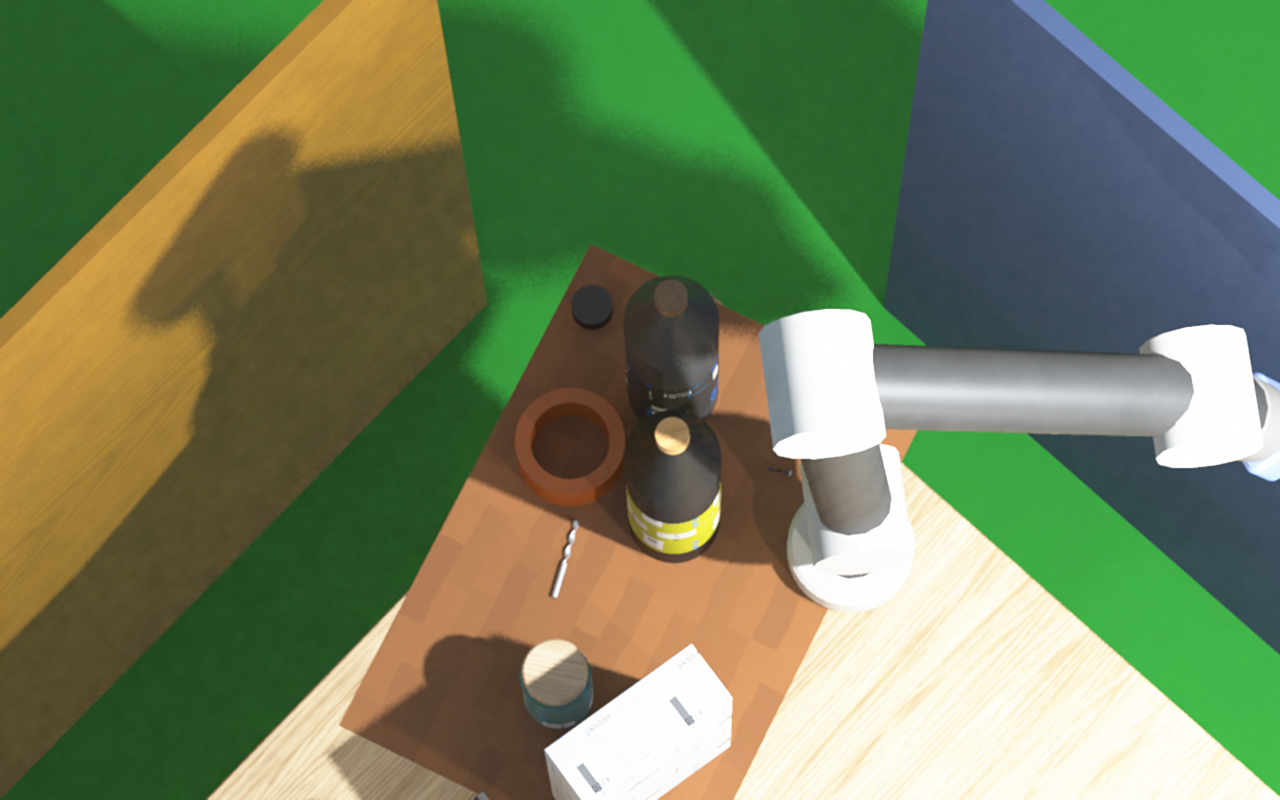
The spot at pixel (x=582, y=296) has a depth from the camera of 4.06 metres.
The distance between the lens and the spot at pixel (x=714, y=445) is 3.79 metres.
The estimated distance from the jar seen at (x=556, y=684) to the box seen at (x=645, y=736) is 0.16 metres.
For the spot at pixel (x=955, y=492) versus the box seen at (x=645, y=736), closer to the camera is the box seen at (x=645, y=736).
